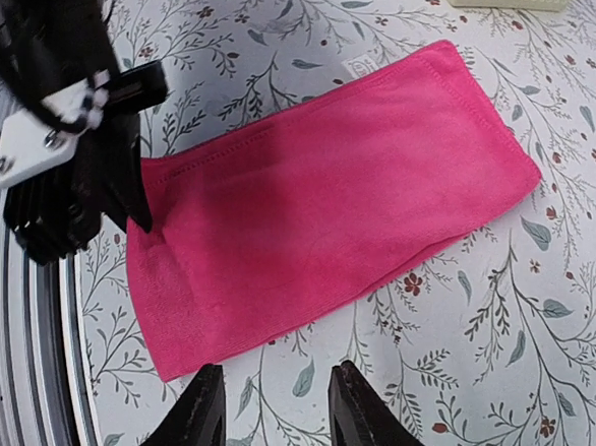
Q1. Horizontal and vertical move so the jaws point at the small white tag @ (362, 65) (cm)?
A1. Right by 7.9 cm, then up by 7.4 cm

Q2. What is the distance that the fingertips are from the pink towel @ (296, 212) (cm)?
A2. 14.1 cm

Q3. Work out how far the small white tag @ (362, 65) is from the camera's viewpoint. I need it in cm.
A3. 28.1 cm

